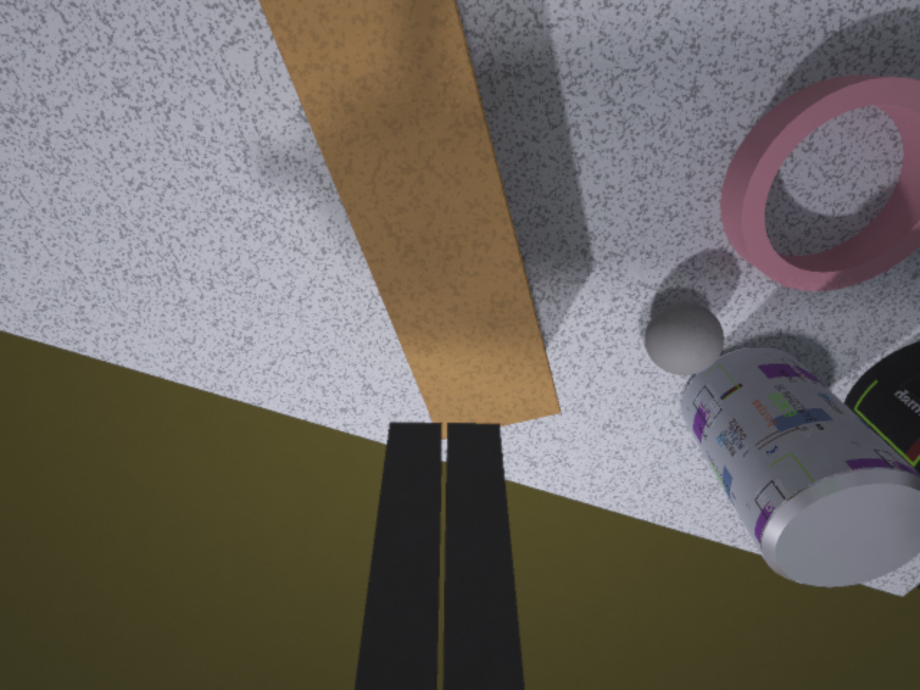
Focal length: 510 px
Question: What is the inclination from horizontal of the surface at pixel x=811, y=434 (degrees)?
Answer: about 90 degrees

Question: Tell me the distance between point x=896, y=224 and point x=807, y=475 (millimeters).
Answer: about 136 mm

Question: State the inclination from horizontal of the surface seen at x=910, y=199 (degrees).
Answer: about 90 degrees

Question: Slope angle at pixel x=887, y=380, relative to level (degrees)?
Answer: about 87 degrees

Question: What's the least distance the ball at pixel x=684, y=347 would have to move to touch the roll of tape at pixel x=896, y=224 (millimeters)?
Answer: about 30 mm

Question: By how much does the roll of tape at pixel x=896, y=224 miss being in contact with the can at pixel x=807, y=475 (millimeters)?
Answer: about 44 mm

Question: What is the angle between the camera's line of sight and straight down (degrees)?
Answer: about 29 degrees

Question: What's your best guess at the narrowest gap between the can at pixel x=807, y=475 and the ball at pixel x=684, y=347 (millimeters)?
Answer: about 16 mm

